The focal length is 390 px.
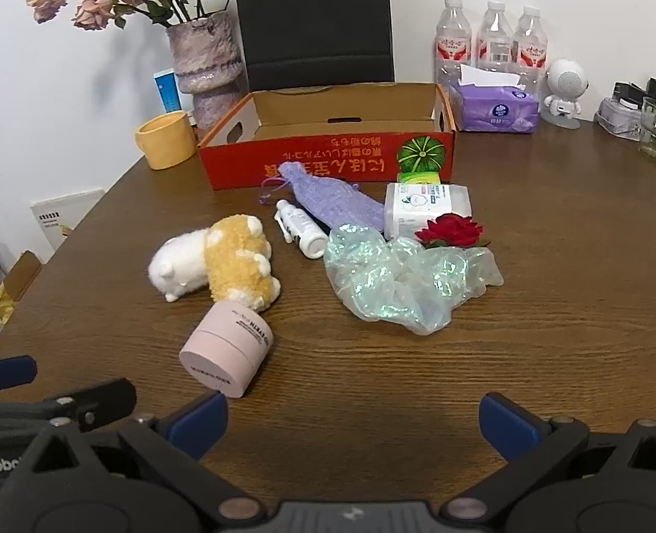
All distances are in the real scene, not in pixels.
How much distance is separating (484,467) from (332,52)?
612 mm

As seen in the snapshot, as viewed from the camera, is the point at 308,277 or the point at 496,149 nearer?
the point at 308,277

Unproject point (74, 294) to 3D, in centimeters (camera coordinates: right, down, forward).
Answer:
(-31.0, 2.6, 40.1)

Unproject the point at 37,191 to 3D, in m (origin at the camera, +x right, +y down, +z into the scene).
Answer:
(-0.989, -0.280, 1.031)

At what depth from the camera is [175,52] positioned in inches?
23.59

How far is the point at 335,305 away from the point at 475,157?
0.332 m

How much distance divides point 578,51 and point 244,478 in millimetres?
850

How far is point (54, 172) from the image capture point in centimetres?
97.0

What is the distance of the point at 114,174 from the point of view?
952mm

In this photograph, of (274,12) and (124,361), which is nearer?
(124,361)

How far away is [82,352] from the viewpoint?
0.328m

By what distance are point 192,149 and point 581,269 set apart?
614mm

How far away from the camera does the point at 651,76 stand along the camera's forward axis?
1.719 feet

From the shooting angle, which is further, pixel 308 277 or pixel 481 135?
pixel 481 135

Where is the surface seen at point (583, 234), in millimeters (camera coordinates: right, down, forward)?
(283, -43, 366)

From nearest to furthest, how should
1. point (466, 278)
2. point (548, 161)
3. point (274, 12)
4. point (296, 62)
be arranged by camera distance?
point (466, 278)
point (548, 161)
point (274, 12)
point (296, 62)

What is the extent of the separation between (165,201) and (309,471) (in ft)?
1.435

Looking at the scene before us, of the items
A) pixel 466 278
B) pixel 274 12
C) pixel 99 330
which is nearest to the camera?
pixel 466 278

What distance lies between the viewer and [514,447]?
0.095m

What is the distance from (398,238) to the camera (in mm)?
335

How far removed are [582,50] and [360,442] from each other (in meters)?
0.790

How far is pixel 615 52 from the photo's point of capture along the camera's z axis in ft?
1.727

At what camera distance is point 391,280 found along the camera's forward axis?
0.266 metres
